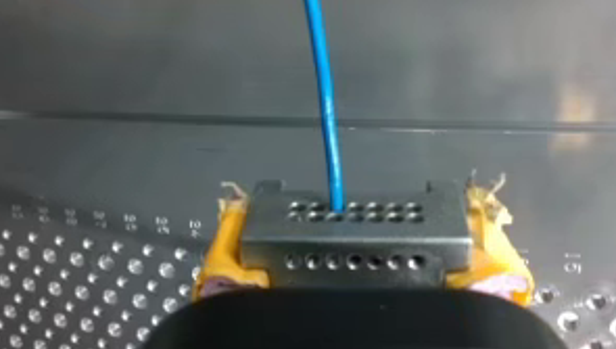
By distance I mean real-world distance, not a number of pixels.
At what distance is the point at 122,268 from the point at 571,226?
9.17 inches

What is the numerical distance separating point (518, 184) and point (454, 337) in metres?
0.18

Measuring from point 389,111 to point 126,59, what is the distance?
0.14 metres

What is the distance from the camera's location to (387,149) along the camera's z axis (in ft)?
0.88

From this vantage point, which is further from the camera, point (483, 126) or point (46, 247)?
point (46, 247)

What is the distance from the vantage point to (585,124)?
0.756ft

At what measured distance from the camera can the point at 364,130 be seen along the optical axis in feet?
0.88

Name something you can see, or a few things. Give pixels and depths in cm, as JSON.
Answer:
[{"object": "grey perforated metal connector", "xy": [353, 233], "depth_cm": 11.6}]

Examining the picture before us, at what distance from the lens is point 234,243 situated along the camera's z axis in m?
0.12

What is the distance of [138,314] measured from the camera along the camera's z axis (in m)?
0.35

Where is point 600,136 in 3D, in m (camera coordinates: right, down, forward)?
(0.110, -0.014, 0.229)

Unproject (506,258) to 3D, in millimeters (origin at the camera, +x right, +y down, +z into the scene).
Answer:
(38, 16, 117)

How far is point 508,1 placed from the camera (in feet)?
0.76

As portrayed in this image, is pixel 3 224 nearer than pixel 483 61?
No

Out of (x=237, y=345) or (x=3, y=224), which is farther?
(x=3, y=224)

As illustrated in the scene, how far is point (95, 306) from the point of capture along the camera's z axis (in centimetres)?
36.3

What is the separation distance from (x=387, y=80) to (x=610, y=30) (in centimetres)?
8.6

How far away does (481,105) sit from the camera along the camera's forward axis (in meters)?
0.24
